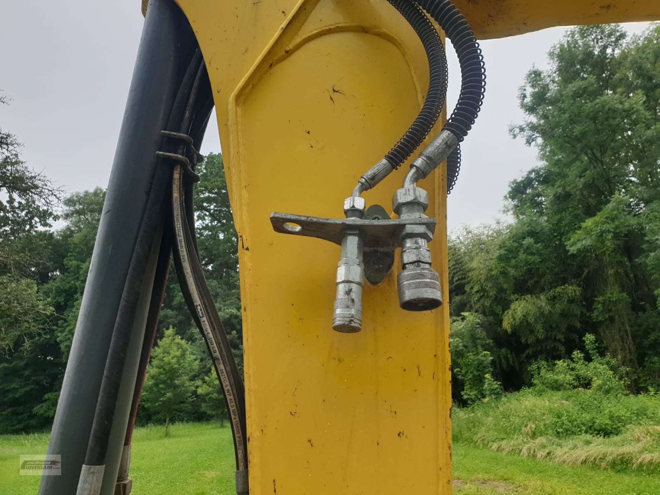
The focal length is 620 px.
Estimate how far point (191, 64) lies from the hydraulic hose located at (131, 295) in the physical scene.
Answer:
14.4 inches
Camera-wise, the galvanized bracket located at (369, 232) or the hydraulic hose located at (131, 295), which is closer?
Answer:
The galvanized bracket
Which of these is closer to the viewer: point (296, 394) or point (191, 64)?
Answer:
Point (296, 394)
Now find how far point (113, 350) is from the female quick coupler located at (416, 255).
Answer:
17.7 inches
